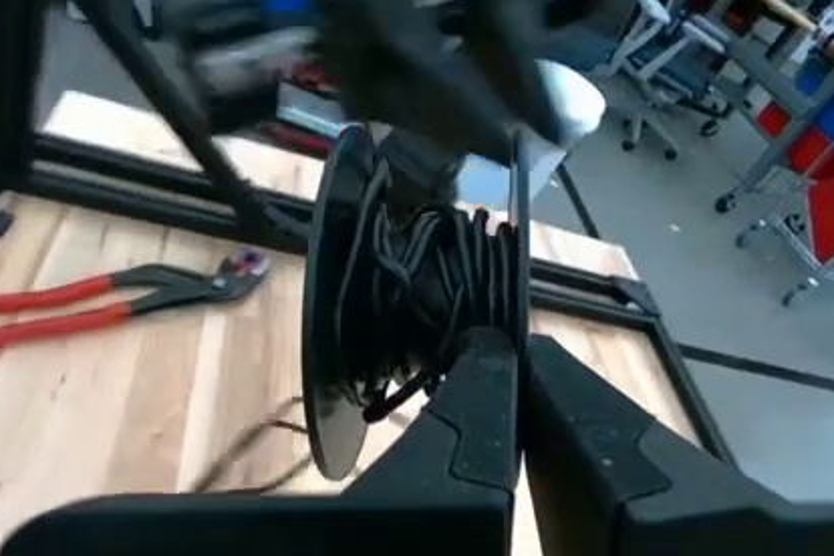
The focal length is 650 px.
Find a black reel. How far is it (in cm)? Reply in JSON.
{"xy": [420, 276], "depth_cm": 12.4}
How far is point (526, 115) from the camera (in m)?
0.22
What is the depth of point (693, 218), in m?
3.28
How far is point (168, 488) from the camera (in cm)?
44.0
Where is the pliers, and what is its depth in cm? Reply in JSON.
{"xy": [182, 287], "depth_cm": 55.9}
